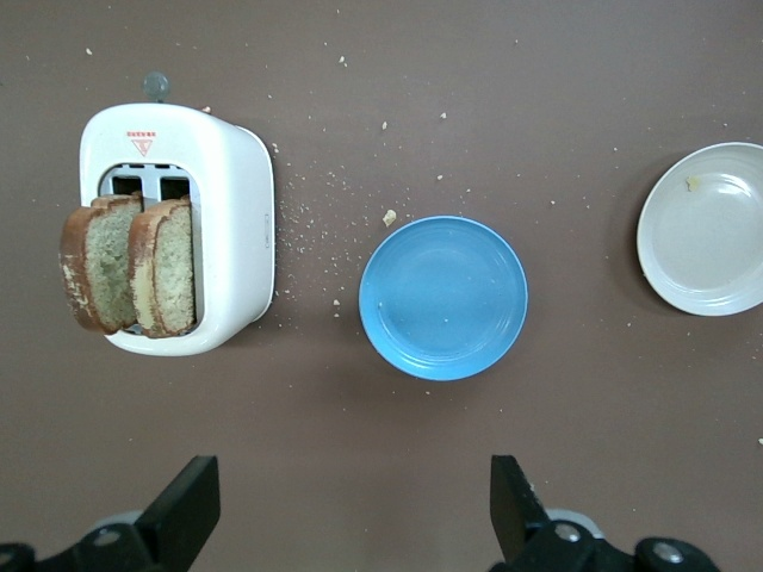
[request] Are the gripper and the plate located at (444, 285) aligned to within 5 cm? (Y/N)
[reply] N
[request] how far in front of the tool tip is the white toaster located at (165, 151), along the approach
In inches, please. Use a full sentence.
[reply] The along-axis distance from the fingertips to the white toaster located at (165, 151) works out to 9.1 in.
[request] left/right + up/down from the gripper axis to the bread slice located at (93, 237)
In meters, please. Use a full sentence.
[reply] To center the bread slice located at (93, 237) on the tool axis, the gripper moves 0.206 m to the left and 0.086 m up.
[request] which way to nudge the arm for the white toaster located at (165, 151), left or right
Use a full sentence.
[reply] From the hand's current position, the white toaster located at (165, 151) is to the left.
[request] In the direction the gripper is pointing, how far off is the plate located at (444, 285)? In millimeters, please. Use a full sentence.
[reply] For the fingertips to be even with the plate located at (444, 285), the arm must advance 397 mm.
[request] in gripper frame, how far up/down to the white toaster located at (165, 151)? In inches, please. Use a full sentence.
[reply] The TCP, moving up or down in the end effector's frame to center on the white toaster located at (165, 151), needs to go 6.2 in up.
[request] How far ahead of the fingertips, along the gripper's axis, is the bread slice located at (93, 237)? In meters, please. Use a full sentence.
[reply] The axial distance from the jaws to the bread slice located at (93, 237) is 0.183 m.
